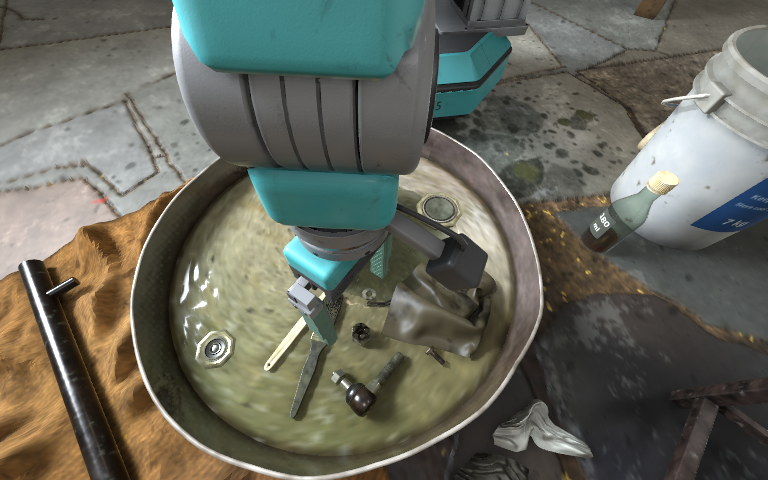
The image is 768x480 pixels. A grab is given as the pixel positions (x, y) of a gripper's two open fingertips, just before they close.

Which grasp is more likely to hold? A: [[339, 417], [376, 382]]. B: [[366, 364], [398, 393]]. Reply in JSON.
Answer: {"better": "B", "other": "finger_hits_object"}

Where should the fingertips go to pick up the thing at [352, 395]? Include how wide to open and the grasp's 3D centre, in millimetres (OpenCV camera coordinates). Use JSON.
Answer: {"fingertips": [[366, 372], [390, 390]], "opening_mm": 38, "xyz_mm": [-8, 189, 402]}

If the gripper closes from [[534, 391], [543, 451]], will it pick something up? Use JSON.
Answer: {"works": true}

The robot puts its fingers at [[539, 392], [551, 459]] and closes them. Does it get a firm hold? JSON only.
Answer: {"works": true}

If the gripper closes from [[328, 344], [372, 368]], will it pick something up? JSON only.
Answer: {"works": false, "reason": "misses"}

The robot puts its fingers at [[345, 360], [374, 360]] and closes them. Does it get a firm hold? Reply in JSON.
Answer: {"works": false, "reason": "misses"}

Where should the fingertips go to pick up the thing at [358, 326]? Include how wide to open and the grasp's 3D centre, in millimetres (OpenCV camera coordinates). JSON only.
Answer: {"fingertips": [[345, 340], [378, 333]], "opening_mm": 48, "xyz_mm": [-31, 139, 433]}

